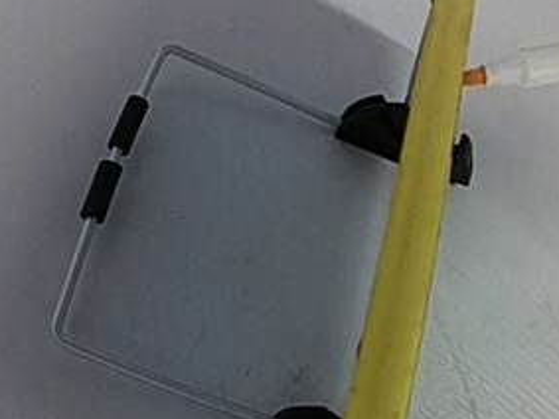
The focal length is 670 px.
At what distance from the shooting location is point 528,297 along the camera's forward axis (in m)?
0.34

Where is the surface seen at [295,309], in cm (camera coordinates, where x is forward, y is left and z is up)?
(29.5, -0.7, -4.4)

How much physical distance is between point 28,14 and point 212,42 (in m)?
0.10

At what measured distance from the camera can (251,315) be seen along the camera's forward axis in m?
0.29

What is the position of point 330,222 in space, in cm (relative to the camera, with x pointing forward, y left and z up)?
(32.0, -2.4, -0.6)

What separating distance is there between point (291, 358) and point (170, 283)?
2.39 inches

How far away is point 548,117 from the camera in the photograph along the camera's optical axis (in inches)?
15.90

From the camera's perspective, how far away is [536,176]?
0.38 meters

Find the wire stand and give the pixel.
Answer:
(101, 190)

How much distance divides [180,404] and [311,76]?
18.7cm

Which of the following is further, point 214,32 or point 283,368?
point 214,32

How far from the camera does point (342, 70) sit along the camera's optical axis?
36.7 cm

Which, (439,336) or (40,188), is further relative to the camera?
(439,336)

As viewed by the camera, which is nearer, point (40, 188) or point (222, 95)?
point (40, 188)

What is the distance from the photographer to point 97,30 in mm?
333

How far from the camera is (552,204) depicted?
37.0 centimetres

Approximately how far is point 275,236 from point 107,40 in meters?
0.13

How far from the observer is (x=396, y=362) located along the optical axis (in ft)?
0.22
